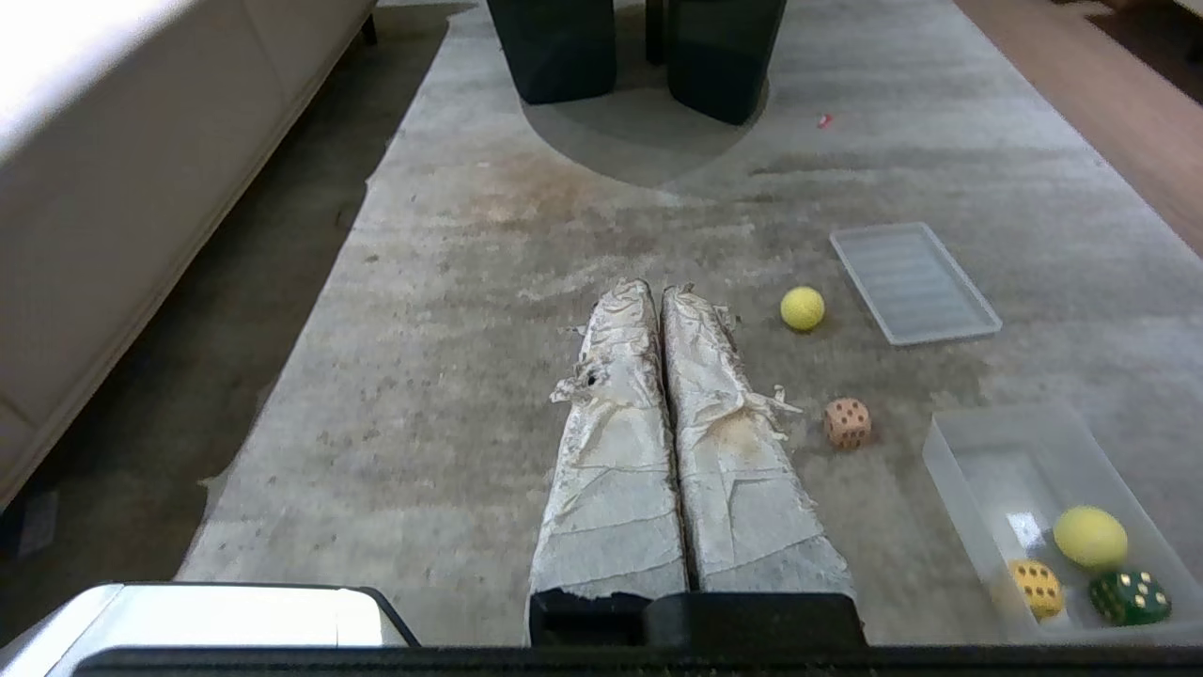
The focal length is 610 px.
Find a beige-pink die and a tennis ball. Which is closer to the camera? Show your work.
Beige-pink die: pixel (848, 422), depth ≈ 79.4 cm
Tennis ball: pixel (801, 308), depth ≈ 92.9 cm
Depths: 79.4 < 92.9
Closer to the camera: beige-pink die
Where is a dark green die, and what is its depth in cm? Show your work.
Location: (1128, 598)
Opposite edges: (1130, 571), (1130, 625)
Apparent size = 625 − 571 = 54 px
Actual size ≈ 5.5 cm
Distance from the camera = focal length × actual size / apparent size = 610 × 5.5 / 54 = 62.1 cm
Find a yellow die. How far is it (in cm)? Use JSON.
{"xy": [1038, 589], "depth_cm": 64.0}
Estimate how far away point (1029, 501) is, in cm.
75.9
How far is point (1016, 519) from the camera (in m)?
0.745
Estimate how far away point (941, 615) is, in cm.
67.9
